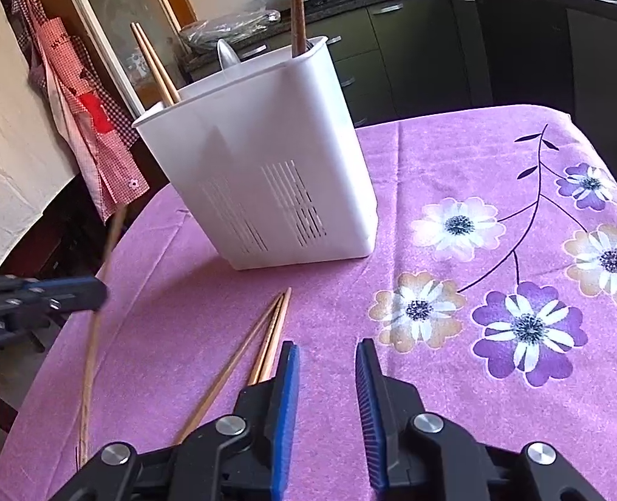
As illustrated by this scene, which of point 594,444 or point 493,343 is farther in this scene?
point 493,343

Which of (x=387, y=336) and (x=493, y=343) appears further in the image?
(x=387, y=336)

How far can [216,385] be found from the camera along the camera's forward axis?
244 mm

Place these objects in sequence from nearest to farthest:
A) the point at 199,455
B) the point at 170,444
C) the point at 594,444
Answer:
the point at 199,455
the point at 594,444
the point at 170,444

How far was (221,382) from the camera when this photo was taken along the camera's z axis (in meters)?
0.245

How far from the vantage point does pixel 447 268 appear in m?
0.249

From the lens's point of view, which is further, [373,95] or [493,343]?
[373,95]

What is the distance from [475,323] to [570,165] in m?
0.196

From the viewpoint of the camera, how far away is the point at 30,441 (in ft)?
0.864

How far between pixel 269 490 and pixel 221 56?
25.7 centimetres

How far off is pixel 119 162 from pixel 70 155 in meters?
0.222

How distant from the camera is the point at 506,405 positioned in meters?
0.165

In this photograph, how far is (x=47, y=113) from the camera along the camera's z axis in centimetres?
104.9

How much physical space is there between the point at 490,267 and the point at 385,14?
1.638 metres

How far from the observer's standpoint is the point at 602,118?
70.3 cm

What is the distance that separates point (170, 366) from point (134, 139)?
1168 millimetres

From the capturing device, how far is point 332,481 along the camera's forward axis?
171mm

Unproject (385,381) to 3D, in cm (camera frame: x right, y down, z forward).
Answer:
(2.1, 3.6, 9.9)

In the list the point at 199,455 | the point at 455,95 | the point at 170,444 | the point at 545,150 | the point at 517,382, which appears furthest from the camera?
the point at 455,95

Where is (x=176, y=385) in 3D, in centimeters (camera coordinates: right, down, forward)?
(-10.1, 10.2, 25.9)

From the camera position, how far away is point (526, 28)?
88.5 cm

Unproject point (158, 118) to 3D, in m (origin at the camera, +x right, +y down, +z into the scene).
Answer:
(-0.102, -0.090, 0.229)

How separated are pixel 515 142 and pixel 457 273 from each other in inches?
7.49
